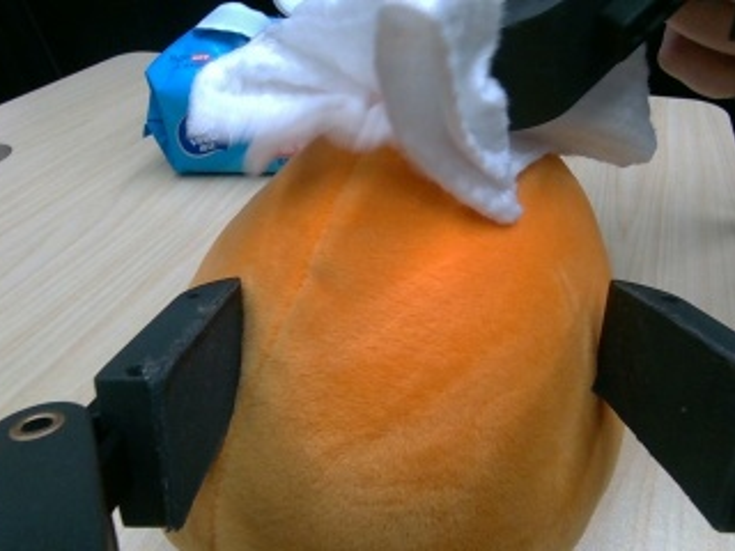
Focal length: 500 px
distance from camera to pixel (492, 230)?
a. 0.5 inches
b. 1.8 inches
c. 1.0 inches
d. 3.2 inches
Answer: d
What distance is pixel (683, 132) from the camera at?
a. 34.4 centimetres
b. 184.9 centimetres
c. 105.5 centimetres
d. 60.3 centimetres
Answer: a
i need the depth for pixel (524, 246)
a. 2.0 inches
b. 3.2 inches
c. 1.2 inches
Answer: b
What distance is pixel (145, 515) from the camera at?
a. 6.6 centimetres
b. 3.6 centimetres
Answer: a
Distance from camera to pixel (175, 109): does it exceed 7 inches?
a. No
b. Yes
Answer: b
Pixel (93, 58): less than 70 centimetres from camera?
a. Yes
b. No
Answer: b
